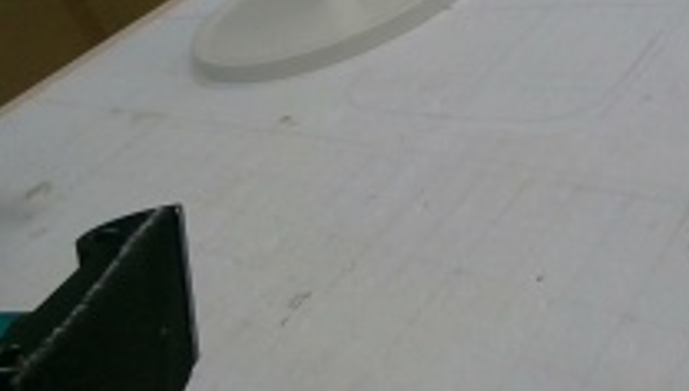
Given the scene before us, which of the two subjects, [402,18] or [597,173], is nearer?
[597,173]

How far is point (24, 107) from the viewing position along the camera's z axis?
22.26 inches

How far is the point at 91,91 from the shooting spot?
1.770ft

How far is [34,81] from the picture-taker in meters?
1.982

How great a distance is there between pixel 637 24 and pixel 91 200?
0.279m

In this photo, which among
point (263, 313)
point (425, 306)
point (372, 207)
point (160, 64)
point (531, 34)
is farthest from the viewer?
point (160, 64)

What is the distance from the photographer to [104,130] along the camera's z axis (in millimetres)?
460

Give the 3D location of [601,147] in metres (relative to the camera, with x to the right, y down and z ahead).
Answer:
(0.090, -0.017, 0.246)

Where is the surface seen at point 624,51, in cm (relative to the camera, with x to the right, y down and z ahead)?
(11.6, -6.0, 29.1)

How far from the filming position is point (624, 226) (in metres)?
0.211

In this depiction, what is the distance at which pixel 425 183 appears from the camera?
27.2cm

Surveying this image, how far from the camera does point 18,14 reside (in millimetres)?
1925

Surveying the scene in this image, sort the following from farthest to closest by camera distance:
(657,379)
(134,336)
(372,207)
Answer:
(372,207) > (657,379) > (134,336)

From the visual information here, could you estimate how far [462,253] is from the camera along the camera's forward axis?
9.09 inches

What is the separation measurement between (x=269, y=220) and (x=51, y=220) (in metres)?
0.148

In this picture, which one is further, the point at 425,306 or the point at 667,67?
the point at 667,67

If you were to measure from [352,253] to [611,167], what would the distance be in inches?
3.67

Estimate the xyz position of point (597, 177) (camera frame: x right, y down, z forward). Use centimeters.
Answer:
(8.4, -0.6, 23.3)

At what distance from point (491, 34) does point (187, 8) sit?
34.9 centimetres

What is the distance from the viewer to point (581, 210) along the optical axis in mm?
224

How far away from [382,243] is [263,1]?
30.9 cm

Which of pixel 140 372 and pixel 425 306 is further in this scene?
pixel 425 306

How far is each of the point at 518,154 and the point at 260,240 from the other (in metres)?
0.105
